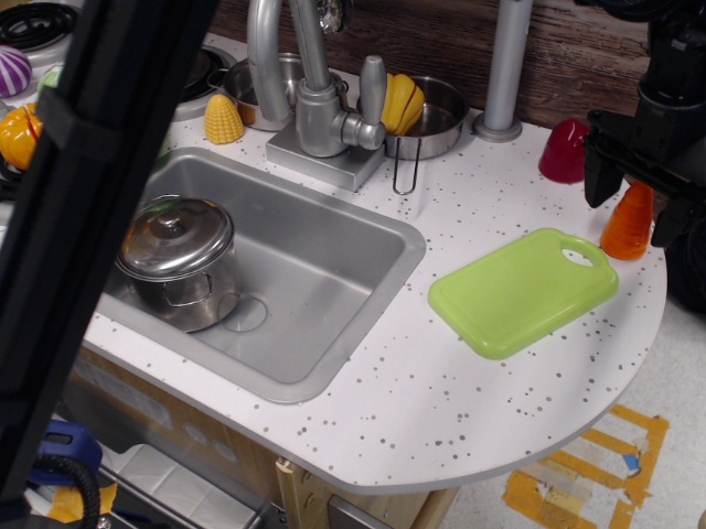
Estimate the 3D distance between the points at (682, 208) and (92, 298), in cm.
37.0
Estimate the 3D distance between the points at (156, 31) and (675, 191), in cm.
37.5
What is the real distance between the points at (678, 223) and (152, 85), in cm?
37.4
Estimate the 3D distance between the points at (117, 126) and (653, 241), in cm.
39.8
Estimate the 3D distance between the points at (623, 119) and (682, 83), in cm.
7.1
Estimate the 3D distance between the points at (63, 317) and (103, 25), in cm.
7.3
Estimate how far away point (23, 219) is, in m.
0.164
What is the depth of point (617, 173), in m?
0.481
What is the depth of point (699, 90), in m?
0.389
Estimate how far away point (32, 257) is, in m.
0.161
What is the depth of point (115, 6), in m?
0.145
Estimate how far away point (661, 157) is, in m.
0.417
